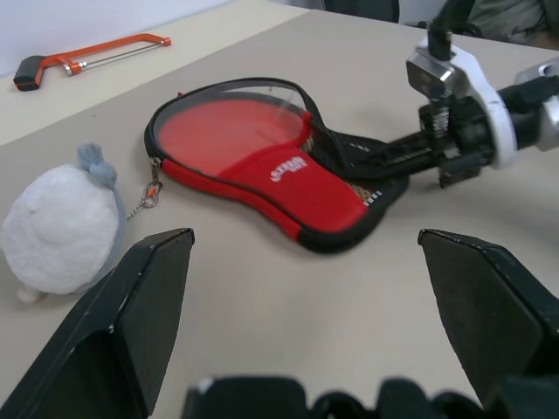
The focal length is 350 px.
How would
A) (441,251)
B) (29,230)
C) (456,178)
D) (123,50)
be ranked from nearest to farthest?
(441,251), (29,230), (456,178), (123,50)

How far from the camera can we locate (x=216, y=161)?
319 millimetres

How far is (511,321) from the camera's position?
65 mm

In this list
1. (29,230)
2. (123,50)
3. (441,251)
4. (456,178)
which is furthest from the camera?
(123,50)

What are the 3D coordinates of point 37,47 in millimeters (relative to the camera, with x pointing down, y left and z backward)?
(-251, 364, -518)

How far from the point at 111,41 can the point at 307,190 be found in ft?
1.69

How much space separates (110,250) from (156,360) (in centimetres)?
16.6

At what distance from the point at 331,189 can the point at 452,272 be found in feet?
0.65

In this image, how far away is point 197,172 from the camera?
1.003 feet

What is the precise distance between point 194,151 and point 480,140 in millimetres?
241

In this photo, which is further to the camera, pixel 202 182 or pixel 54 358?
pixel 202 182

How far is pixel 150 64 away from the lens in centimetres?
52.6

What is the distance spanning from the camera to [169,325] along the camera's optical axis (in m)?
0.08

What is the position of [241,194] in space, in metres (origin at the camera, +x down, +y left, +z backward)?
(-0.015, 0.030, -0.289)

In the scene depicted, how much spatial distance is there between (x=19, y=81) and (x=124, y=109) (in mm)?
169

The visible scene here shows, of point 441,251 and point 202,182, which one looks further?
point 202,182

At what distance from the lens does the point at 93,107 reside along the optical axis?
1.406ft

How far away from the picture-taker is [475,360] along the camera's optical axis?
7.5cm

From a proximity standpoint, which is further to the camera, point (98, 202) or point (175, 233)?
point (98, 202)

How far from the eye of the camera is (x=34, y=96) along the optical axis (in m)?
0.45

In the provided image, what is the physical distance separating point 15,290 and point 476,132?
0.34 metres

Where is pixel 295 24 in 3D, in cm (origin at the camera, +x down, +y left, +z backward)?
(-36.2, -3.4, -66.0)

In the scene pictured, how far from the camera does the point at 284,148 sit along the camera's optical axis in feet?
1.06
